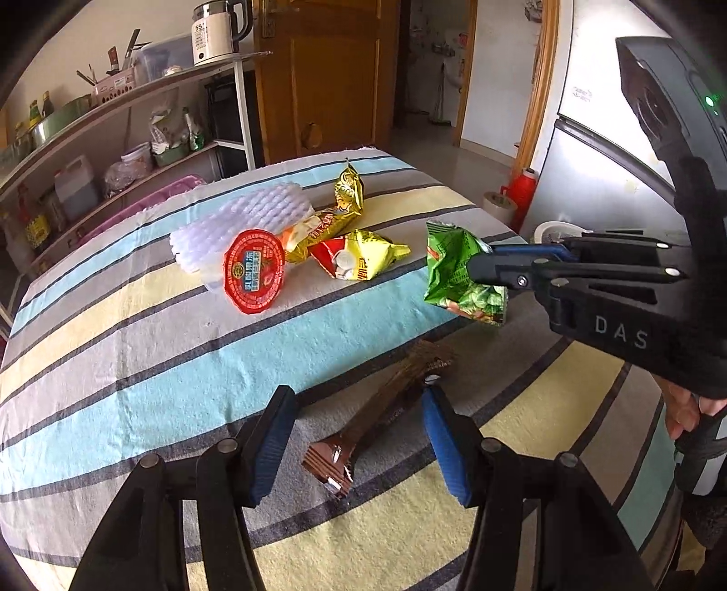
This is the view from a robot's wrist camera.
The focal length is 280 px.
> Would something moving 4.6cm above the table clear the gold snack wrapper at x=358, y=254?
yes
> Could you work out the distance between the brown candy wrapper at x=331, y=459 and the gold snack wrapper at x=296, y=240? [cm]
13.1
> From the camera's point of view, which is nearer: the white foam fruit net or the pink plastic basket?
white foam fruit net
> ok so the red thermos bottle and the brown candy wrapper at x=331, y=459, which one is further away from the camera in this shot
red thermos bottle
